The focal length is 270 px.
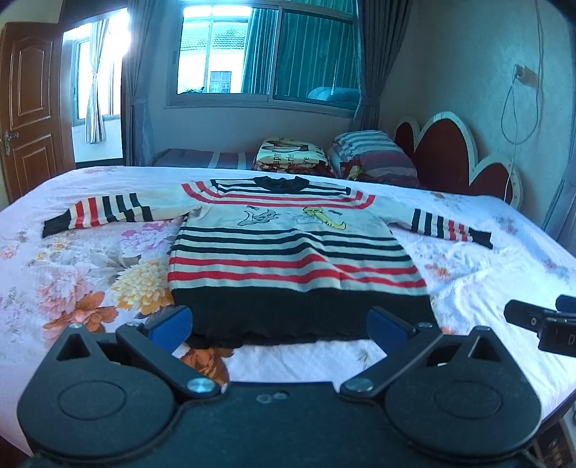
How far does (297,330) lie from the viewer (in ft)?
1.019

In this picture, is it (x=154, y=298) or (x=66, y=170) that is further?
(x=66, y=170)

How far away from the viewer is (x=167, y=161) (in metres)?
1.714

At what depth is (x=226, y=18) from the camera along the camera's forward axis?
1779 mm

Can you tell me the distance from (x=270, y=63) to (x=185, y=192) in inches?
71.10

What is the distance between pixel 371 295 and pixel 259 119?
76.80 inches

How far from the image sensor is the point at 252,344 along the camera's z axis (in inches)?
11.41

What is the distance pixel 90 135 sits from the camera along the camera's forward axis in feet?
9.468

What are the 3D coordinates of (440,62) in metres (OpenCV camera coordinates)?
(1.220, -1.403, 1.433)

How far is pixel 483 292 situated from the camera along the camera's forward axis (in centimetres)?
40.8

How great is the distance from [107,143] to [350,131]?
3224 millimetres

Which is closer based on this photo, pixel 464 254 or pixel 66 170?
pixel 464 254

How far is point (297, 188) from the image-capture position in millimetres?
725

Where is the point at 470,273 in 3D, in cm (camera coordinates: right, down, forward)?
(39.9, 6.0, 46.2)

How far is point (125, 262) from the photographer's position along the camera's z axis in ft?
1.247

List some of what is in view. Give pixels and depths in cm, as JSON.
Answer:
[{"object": "striped sweater", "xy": [291, 248], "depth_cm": 46.1}, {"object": "bed", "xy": [72, 259], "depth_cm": 35.3}]

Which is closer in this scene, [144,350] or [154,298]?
[144,350]

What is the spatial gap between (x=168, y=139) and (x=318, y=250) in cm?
197.6
